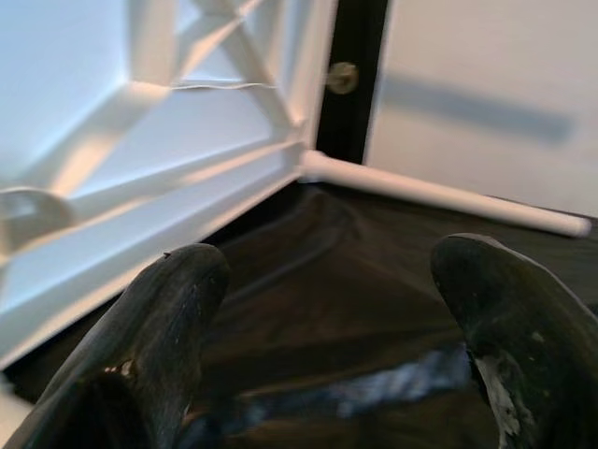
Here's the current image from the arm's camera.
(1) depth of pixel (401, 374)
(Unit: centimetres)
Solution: About 21.7 centimetres.
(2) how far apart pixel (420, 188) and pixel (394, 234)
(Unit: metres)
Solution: About 0.118 metres.
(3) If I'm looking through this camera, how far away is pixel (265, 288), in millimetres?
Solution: About 279 millimetres.
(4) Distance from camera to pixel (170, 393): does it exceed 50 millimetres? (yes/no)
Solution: Yes.
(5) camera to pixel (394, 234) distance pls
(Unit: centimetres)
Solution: About 42.2 centimetres.
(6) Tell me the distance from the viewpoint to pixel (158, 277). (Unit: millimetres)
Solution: About 74 millimetres.
